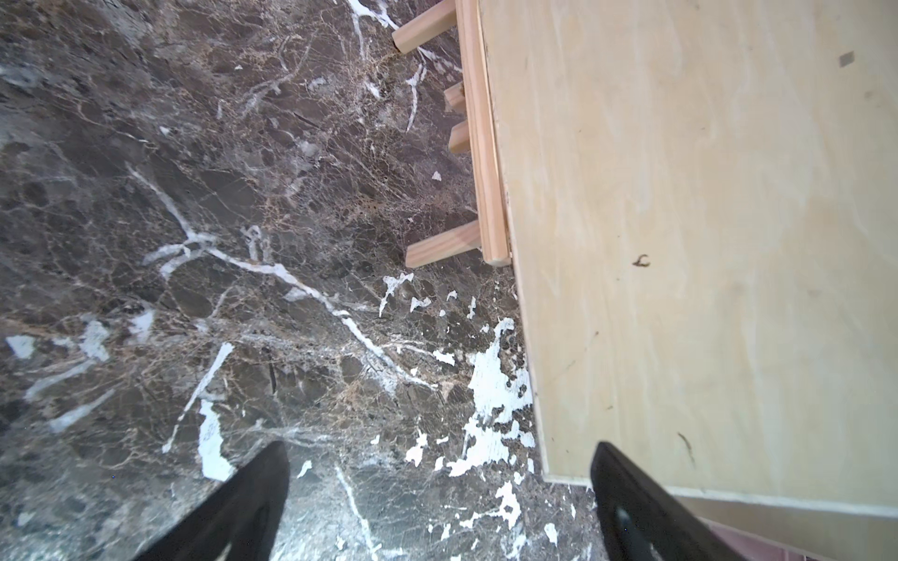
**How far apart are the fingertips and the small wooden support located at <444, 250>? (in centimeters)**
15.5 centimeters

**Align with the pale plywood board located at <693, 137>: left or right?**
Right

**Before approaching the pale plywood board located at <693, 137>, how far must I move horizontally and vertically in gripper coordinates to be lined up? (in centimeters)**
11.5 centimeters right, 7.8 centimeters up

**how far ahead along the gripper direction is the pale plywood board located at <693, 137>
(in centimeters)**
9.2 centimeters

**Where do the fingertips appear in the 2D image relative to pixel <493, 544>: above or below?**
Above

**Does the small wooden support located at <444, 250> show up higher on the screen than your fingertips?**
Yes

